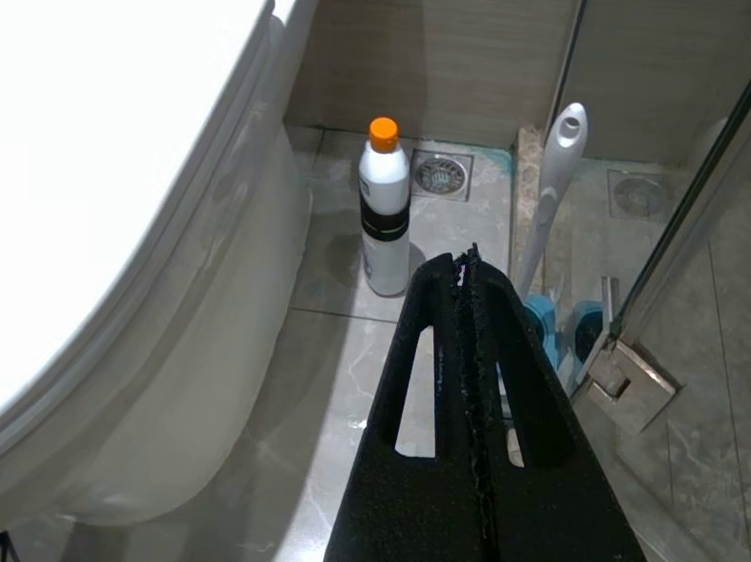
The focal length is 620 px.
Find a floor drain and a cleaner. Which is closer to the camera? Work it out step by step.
Floor drain: pixel (442, 173), depth ~ 103.1 cm
Cleaner: pixel (386, 210), depth ~ 74.7 cm
Comparison: 74.7 < 103.1
Closer: cleaner
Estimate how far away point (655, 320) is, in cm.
42.1
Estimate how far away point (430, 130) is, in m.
1.04
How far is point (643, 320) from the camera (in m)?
0.43
